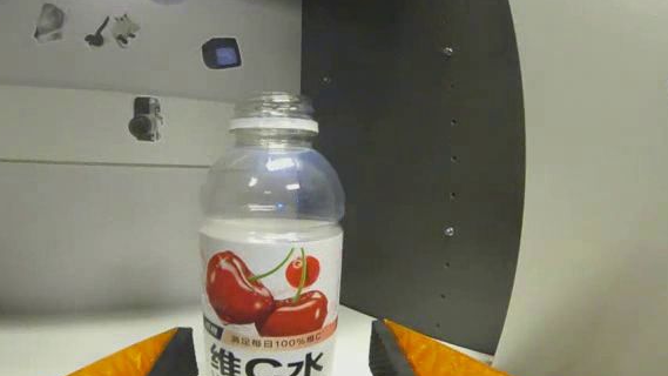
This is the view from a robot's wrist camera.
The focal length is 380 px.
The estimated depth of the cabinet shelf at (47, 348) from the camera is 21.9 centimeters.
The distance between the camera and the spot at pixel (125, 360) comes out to 10.6 centimeters.
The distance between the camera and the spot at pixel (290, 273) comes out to 14.4 centimeters.
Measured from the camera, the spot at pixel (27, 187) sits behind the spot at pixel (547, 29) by 4.8 centimeters.
